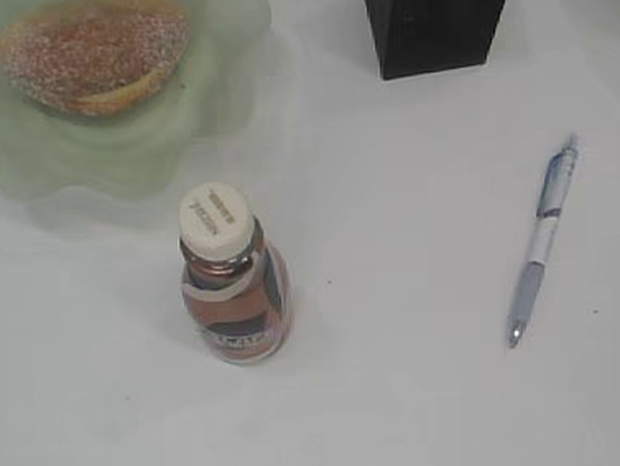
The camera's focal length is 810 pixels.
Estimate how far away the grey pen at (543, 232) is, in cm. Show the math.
Actual size ≈ 14.2 cm
Edge pixels: (513, 348), (568, 142)
Size in the image = sqrt((568 - 513)^2 + (348 - 142)^2) = 213 px
Distance from the camera = focal length * actual size / size in the image = 810 * 14.2 / 213 = 54.0 cm
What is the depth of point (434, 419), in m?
0.486
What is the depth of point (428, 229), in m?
0.519
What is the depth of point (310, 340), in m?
0.499
